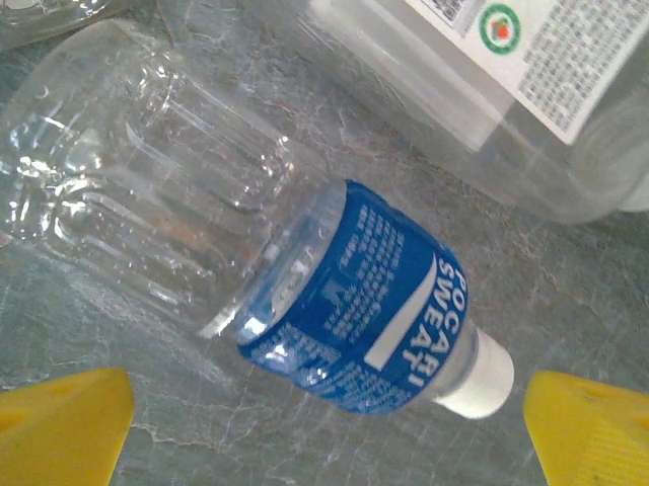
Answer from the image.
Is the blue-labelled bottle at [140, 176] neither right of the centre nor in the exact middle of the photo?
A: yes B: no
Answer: A: yes
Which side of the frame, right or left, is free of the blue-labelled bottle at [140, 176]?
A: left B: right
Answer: B: right
